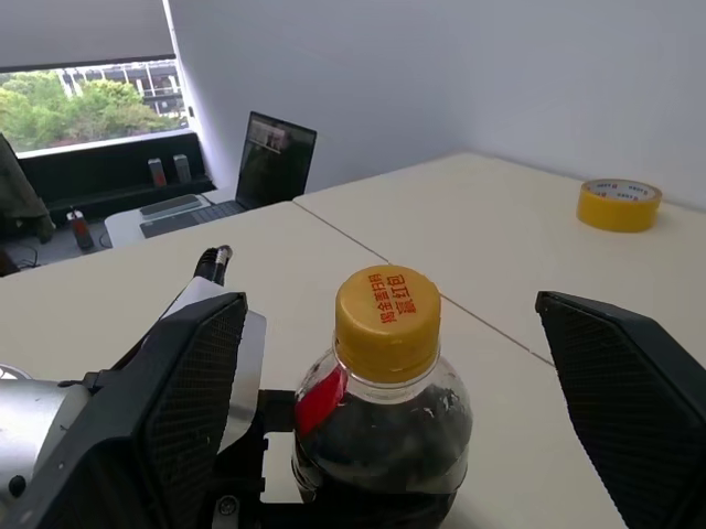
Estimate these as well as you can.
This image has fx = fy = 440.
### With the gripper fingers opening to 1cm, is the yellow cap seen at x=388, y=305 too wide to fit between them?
yep

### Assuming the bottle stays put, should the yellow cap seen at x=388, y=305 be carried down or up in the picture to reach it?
down

